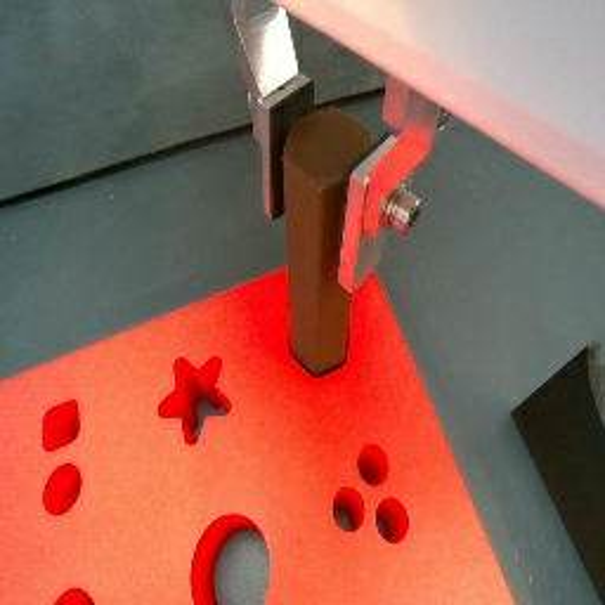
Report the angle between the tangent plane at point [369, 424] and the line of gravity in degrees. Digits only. 89
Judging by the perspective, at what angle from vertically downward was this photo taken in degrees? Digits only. 32
